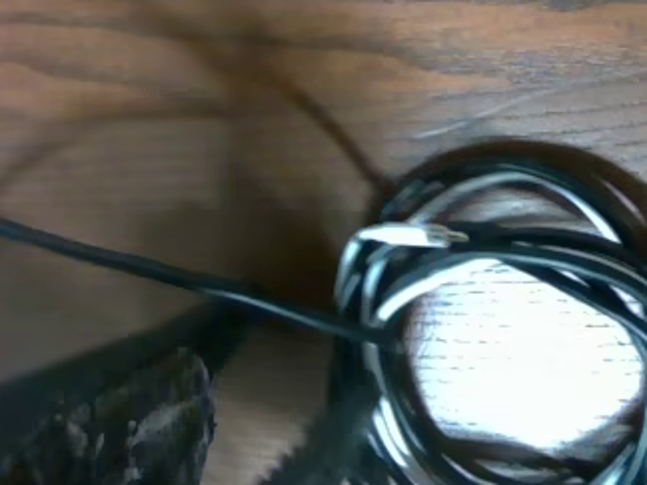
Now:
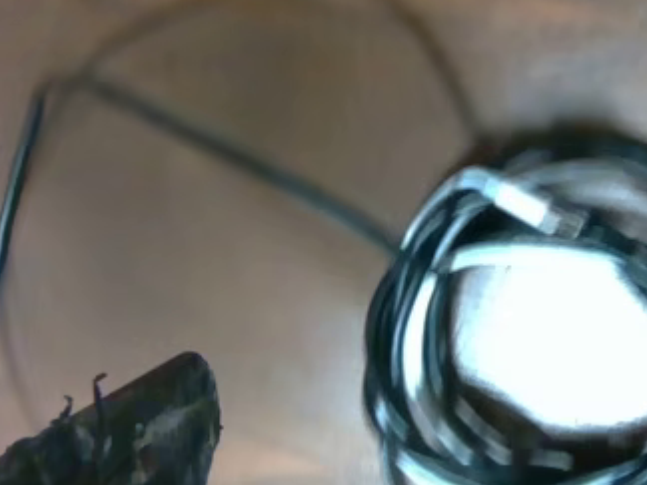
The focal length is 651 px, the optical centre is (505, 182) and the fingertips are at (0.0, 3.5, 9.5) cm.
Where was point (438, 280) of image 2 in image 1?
[377, 337]
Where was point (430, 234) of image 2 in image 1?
[353, 290]
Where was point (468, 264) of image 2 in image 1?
[397, 306]
